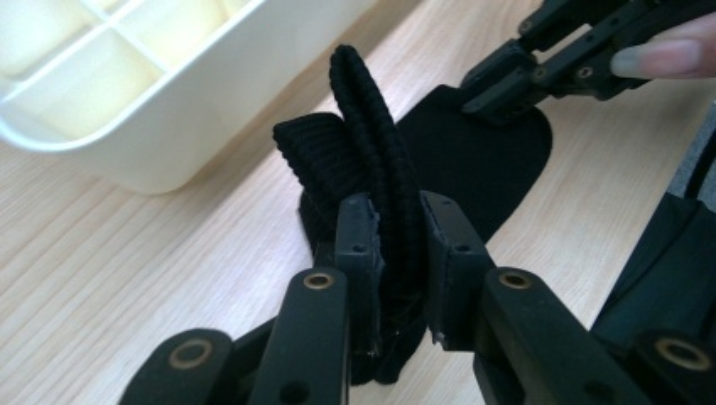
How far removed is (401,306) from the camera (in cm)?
9.9

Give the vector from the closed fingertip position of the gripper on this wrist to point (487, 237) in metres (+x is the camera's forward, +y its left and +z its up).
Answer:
(0.091, -0.062, -0.012)

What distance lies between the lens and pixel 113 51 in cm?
18.0

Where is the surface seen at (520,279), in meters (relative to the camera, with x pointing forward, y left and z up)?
(0.072, -0.032, -0.015)

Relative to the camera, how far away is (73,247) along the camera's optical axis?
0.624ft

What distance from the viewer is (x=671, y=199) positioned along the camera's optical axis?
0.313 metres

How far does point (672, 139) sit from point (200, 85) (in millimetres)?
277

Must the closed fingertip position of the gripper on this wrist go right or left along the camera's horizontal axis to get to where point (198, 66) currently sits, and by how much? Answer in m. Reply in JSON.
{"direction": "left", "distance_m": 0.072}

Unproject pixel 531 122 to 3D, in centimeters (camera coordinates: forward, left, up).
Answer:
(22.0, -10.4, 4.9)

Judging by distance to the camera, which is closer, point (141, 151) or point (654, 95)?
point (141, 151)

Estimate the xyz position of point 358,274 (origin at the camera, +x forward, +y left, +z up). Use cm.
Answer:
(7.8, 0.0, -1.5)

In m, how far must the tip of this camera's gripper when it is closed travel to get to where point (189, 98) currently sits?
0.101

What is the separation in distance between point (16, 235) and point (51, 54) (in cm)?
10.6

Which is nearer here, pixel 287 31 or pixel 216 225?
pixel 287 31

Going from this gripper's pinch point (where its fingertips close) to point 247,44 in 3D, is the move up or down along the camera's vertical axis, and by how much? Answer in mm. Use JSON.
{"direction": "up", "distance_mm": 76}

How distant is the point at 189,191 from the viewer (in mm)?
203

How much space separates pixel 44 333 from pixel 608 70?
0.936 feet

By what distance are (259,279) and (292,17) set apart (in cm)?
13.1

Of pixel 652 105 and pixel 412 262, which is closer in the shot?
pixel 412 262

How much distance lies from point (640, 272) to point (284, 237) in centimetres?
26.0

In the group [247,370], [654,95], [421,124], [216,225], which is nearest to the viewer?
[247,370]

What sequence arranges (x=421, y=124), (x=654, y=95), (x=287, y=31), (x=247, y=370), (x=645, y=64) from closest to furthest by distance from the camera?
(x=247, y=370) < (x=645, y=64) < (x=287, y=31) < (x=421, y=124) < (x=654, y=95)

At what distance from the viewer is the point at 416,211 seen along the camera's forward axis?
97 mm

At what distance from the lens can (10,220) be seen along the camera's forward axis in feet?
0.630

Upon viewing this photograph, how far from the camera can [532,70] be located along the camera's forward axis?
7.79 inches

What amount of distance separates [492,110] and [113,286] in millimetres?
220

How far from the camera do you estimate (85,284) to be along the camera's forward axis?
7.31 inches
